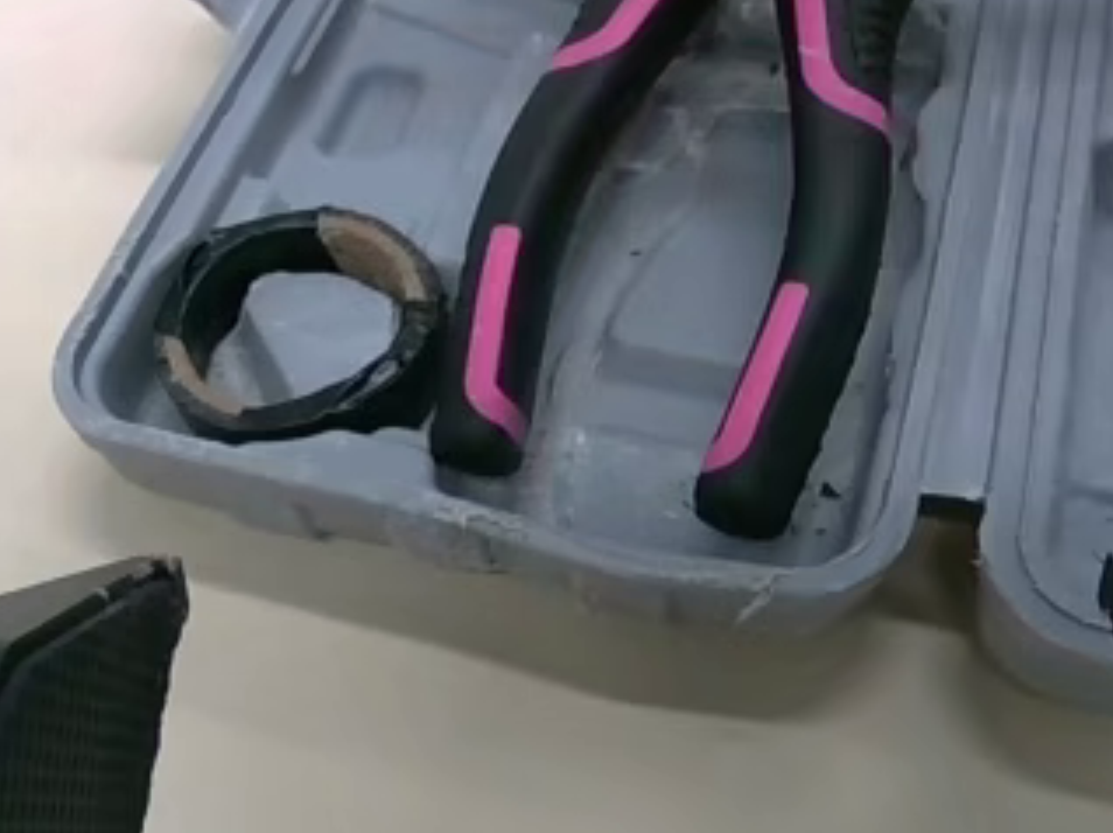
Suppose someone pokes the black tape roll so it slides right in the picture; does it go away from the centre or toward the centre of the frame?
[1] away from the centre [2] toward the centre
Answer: 2
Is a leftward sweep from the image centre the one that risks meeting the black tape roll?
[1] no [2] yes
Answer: 2
